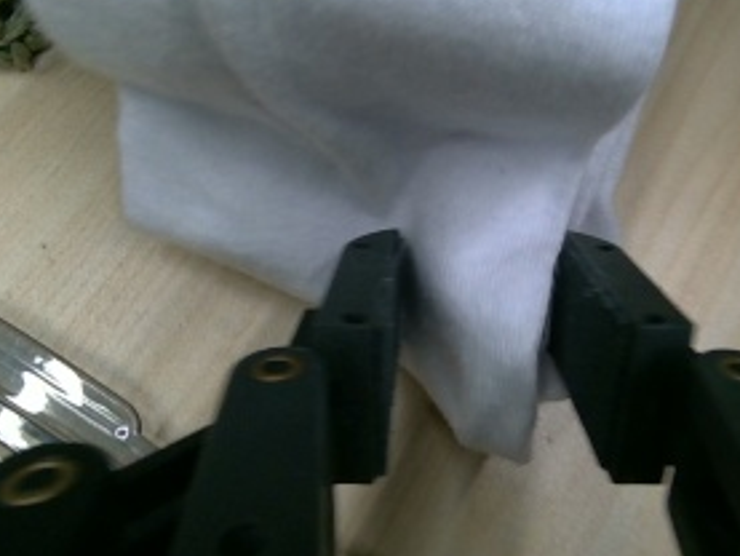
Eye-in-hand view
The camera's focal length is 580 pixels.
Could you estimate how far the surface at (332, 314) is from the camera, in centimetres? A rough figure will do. 7
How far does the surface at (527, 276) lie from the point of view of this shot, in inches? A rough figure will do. 3
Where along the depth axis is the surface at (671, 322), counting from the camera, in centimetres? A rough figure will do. 6
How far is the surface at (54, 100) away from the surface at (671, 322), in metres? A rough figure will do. 0.13
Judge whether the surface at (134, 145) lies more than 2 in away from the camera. Yes
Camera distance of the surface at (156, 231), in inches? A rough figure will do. 4
